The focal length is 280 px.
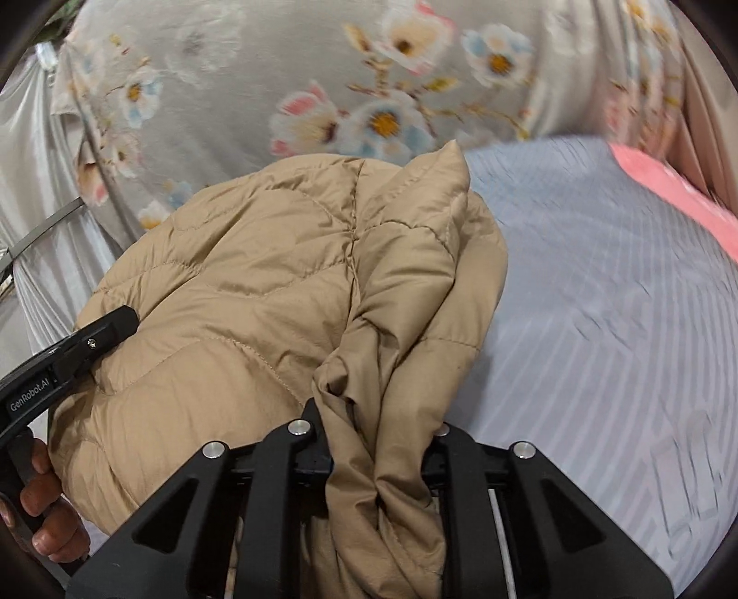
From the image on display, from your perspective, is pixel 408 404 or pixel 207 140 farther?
pixel 207 140

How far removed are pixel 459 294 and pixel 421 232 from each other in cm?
3.4

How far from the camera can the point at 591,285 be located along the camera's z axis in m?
0.245

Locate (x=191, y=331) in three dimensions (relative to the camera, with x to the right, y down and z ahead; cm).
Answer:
(-9.1, 1.7, 12.5)

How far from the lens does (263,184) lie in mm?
187

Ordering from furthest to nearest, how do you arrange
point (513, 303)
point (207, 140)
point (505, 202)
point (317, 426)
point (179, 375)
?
point (207, 140) > point (505, 202) > point (513, 303) > point (179, 375) > point (317, 426)

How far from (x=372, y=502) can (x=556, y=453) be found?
0.161 m

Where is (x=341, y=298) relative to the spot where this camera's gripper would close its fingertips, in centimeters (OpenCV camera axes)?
(-1.5, -3.7, 1.6)

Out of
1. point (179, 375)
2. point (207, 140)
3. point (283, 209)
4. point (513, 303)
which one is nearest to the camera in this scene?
point (179, 375)

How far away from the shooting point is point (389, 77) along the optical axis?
455 mm

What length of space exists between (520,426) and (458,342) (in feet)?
0.441

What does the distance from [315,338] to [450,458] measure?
86 millimetres

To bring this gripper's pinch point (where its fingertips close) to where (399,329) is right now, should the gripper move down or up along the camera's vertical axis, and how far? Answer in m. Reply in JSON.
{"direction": "up", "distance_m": 0.026}

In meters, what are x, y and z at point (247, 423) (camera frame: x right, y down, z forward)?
(-0.048, 0.050, 0.099)

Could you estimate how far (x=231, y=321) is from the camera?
129 mm

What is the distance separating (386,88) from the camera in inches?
18.68

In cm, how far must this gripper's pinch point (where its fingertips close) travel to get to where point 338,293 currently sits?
4.6

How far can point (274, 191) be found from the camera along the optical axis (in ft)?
0.597

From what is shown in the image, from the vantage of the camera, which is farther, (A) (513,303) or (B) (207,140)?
(B) (207,140)

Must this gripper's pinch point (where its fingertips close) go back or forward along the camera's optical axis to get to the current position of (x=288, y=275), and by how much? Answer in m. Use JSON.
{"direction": "forward", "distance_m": 0.022}

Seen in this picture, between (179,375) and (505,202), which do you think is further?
(505,202)

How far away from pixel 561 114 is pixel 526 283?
51.7cm

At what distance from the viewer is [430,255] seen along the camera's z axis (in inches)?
4.82

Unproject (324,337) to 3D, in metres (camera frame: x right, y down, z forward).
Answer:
(-0.021, 0.018, 0.135)

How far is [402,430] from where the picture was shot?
80 mm

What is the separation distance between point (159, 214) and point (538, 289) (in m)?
0.951

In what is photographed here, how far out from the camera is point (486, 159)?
53.9cm
